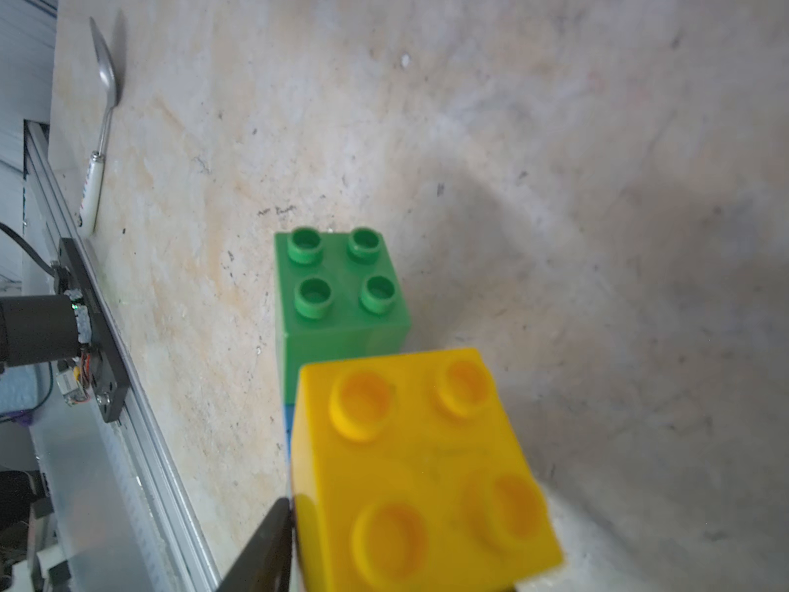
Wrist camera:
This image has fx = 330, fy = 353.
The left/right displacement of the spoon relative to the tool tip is 0.236 m to the left.
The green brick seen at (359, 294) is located 0.056 m from the end effector's fingertips.
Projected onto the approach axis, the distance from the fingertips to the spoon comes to 0.290 m.
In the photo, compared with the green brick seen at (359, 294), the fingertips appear lower.
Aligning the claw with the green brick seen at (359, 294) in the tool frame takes 0.003 m to the left and 0.052 m up.
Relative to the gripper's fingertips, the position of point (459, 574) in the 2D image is lower.
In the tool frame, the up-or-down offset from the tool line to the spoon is 0.140 m up.
